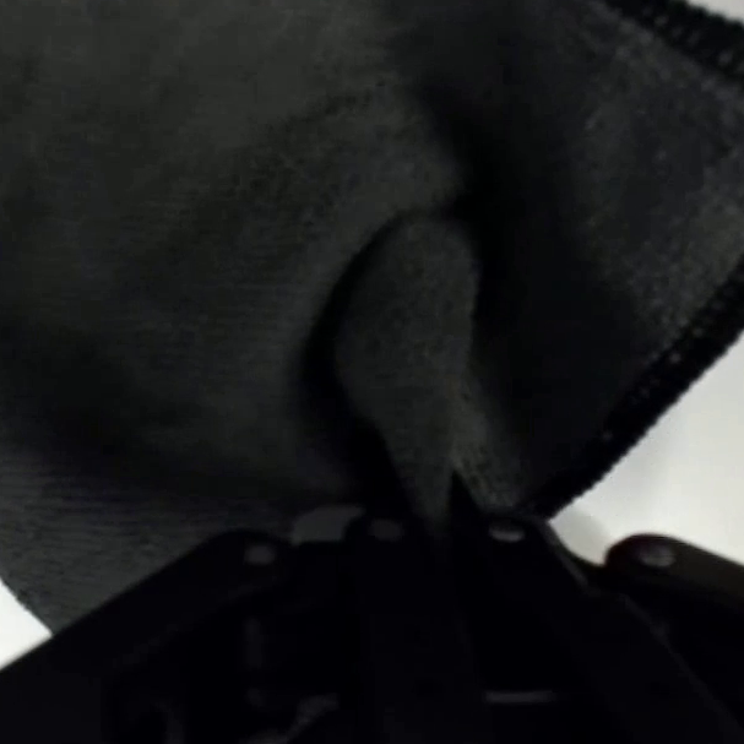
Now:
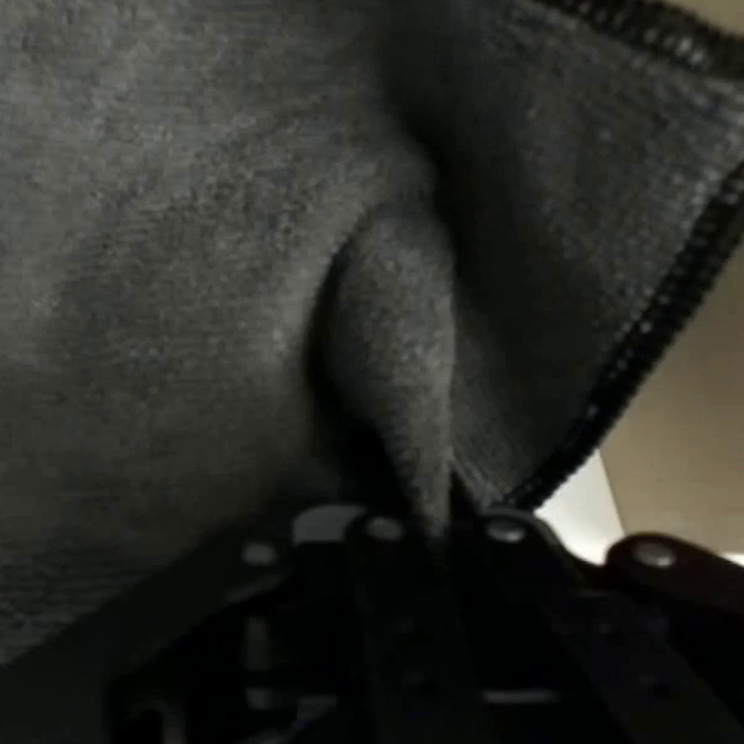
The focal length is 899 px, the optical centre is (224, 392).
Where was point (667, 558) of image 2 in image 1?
on the gripper
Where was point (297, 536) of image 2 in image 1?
on the gripper
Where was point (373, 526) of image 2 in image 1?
on the gripper
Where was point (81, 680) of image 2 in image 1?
on the gripper
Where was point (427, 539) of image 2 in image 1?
on the gripper
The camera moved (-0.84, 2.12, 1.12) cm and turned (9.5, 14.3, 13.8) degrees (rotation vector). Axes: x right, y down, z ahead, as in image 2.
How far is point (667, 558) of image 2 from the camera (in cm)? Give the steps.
Same point in image 1: it moves with the camera, so can't triangulate
Depth ≈ 11.9 cm
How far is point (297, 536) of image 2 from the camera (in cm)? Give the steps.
Same point in image 1: it moves with the camera, so can't triangulate
Depth ≈ 13.7 cm
